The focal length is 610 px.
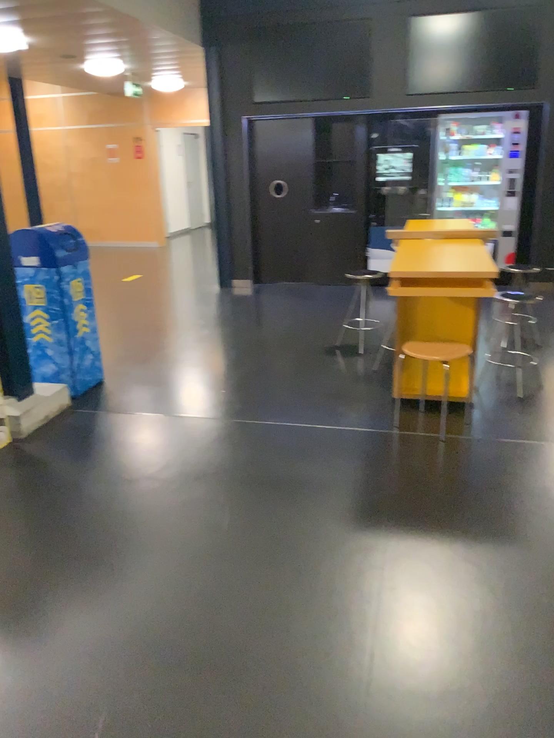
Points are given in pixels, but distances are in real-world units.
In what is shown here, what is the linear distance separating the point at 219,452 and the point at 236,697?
1517 millimetres

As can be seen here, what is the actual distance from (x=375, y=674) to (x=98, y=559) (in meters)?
1.12

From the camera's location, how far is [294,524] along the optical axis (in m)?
2.52

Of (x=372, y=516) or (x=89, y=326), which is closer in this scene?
(x=372, y=516)

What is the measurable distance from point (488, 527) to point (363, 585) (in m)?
0.65

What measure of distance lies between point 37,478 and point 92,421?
2.26 feet

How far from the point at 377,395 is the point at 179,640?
2.23m

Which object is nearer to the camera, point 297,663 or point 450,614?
point 297,663

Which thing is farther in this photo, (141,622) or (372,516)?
(372,516)

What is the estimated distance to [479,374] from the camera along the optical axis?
381cm

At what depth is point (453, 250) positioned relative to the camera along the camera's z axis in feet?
11.2

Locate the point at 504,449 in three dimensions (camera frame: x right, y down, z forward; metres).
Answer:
(1.16, 0.45, 3.12)

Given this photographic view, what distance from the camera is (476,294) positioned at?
128 inches

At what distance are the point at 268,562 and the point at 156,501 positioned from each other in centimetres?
67

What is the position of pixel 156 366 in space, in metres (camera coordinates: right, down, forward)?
(-0.88, 0.04, 4.50)

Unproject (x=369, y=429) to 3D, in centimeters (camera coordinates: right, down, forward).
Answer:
(51, 38, 337)

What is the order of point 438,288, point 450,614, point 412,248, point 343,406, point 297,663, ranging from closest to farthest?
point 297,663 < point 450,614 < point 438,288 < point 412,248 < point 343,406

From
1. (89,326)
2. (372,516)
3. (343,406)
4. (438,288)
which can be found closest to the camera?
(372,516)

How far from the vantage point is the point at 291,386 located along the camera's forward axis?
4.02m

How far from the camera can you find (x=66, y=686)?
178 cm

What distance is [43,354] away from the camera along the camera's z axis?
3807 mm

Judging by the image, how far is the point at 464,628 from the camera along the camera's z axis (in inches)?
76.5

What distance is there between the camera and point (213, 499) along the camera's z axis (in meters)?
2.73
